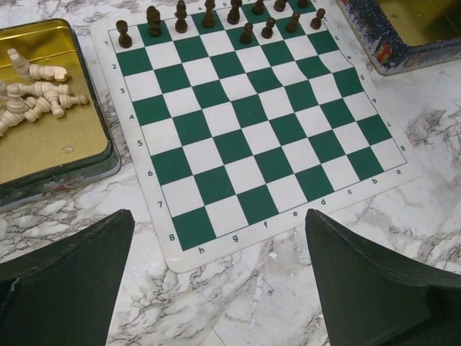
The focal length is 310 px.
Input: left or right of the gripper, the dark turned pawn at x=316, y=21?
Output: right
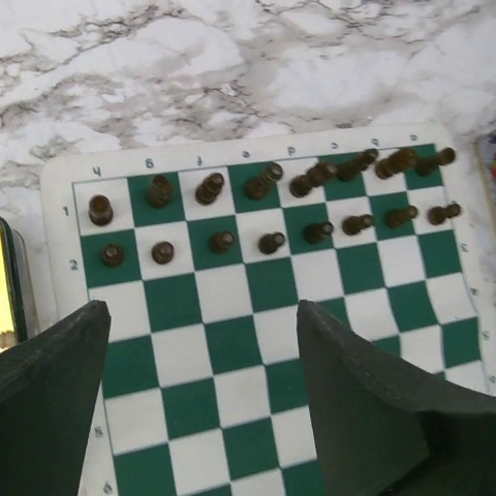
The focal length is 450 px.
Input: left or right of the gripper, the dark turned pawn at x=442, y=159?
Output: right
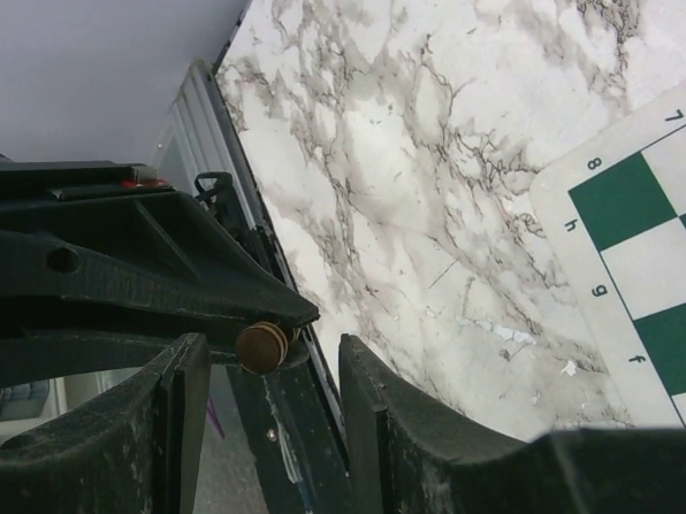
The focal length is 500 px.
Input: left or right of the gripper, the board at x=655, y=201?
Output: right
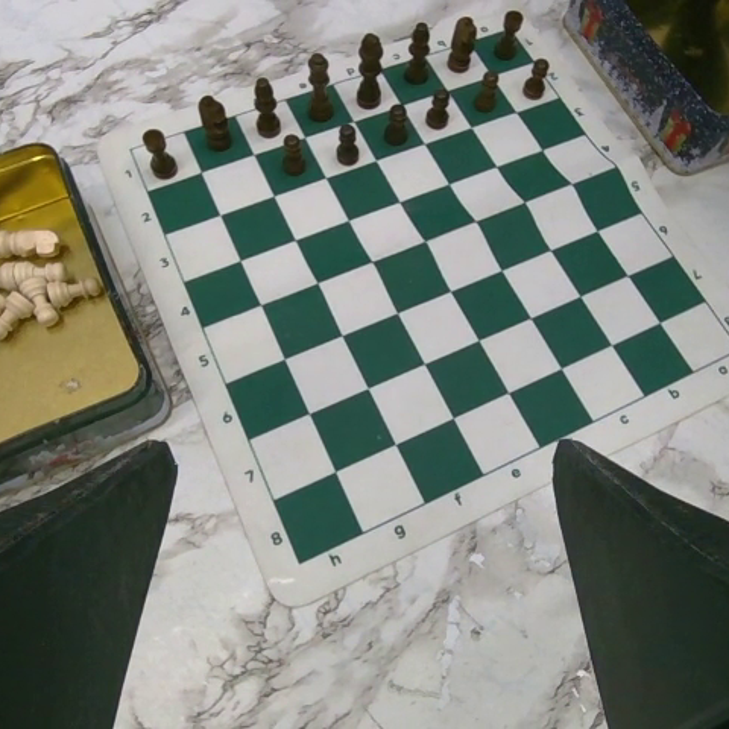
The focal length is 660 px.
Input: left or right of the gripper, the dark turned pawn at x=265, y=94?
Output: left
